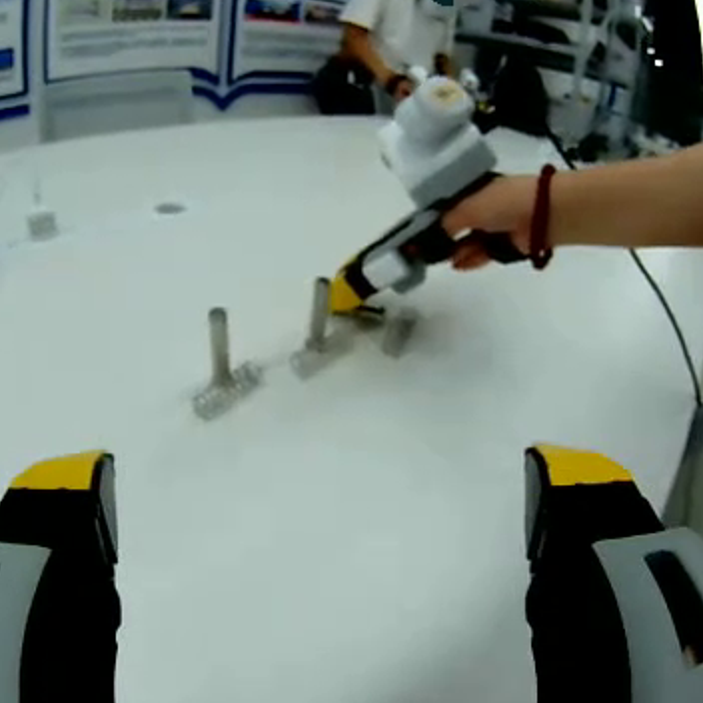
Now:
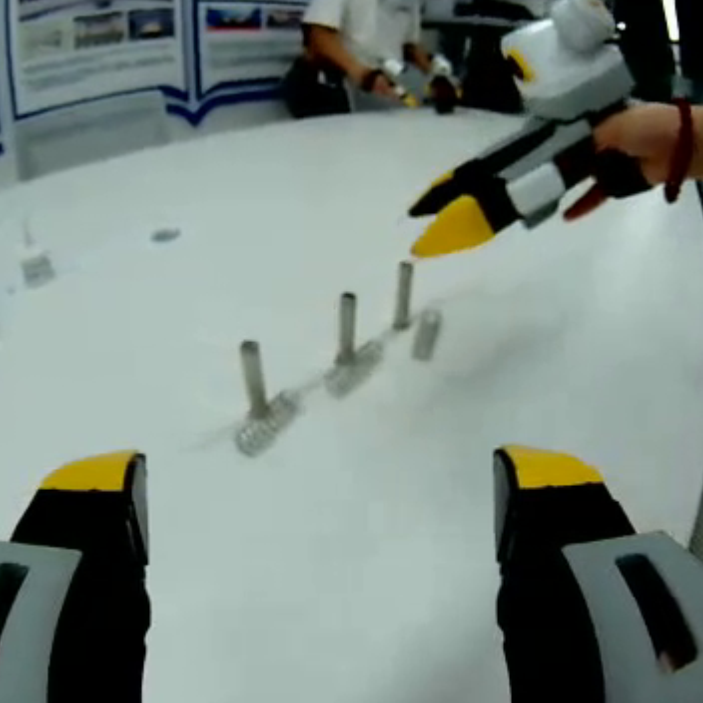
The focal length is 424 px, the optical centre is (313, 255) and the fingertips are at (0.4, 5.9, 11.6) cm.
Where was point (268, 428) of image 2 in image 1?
[228, 396]
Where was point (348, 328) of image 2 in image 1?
[320, 314]
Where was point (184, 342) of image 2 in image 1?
[167, 309]
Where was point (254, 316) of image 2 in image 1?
[236, 291]
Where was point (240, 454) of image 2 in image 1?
[197, 417]
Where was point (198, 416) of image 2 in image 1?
[168, 381]
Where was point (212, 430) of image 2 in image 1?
[175, 392]
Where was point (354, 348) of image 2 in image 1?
[324, 333]
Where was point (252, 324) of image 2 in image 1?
[231, 298]
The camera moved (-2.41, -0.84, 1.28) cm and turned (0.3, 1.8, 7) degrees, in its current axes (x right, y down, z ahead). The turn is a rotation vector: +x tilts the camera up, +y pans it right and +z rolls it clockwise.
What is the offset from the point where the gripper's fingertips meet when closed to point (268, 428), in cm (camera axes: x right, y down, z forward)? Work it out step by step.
Match in image 1: (228, 396)
Lens distortion: small
With the camera's turn undone = (228, 396) rotated by (-0.3, -1.8, -7) degrees = (232, 410)
Shift in x = 232 − 268 = -36 px
Pixels from centre = 232 − 313 = -81 px
Depth = (focal length × move right − pixels from centre × move ahead) ÷ shift = (424 × (-2.41) − (-81) × 1.28) ÷ (-36) = (-1021.84 − (-103.68)) ÷ (-36) = -918.16 ÷ (-36) = 25.5 cm
Right of the camera ≈ -2.8 cm
Down from the camera ≈ 11.0 cm
Offset = (right, down, depth) − fingertips = (-2.8, 11.0, 25.5) − (0.4, 5.9, 11.6) = (-3.2, 5.1, 13.9) cm
Would closing now pinch that exact spot? no
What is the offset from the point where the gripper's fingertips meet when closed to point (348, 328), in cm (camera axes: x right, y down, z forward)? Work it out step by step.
Match in image 1: (320, 314)
Lens distortion: small
With the camera's turn undone = (320, 314) rotated by (-0.3, -1.8, -7) degrees = (314, 316)
Shift in x = 314 − 348 = -34 px
Pixels from centre = 314 − 313 = 1 px
Depth = (focal length × move right − pixels from centre × move ahead) ÷ shift = (424 × (-2.41) − 1 × 1.28) ÷ (-34) = (-1021.84 − 1.28) ÷ (-34) = -1023.12 ÷ (-34) = 30.1 cm
Right of the camera = (x − centre x) × depth ÷ focal length = (348 − 313) × 30.1 ÷ 424 = 2.5 cm
Down from the camera = (y − centre y) × depth ÷ focal length = (328 − 255) × 30.1 ÷ 424 = 5.2 cm
Offset = (right, down, depth) − fingertips = (2.5, 5.2, 30.1) − (0.4, 5.9, 11.6) = (2.1, -0.7, 18.5) cm
Would closing now pinch that exact spot? no
